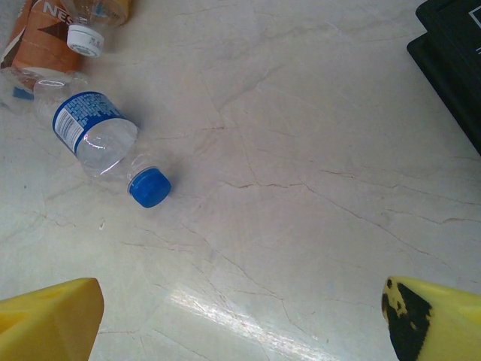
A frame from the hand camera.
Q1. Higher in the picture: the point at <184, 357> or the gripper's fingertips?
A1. In the picture, the gripper's fingertips appear higher than the point at <184, 357>.

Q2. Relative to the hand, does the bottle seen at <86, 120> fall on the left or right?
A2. Should be left.

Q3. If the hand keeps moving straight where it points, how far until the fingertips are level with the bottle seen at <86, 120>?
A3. Something like 17.0 cm.

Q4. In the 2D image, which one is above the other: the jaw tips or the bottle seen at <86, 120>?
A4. In the 2D image, the bottle seen at <86, 120> is above the jaw tips.

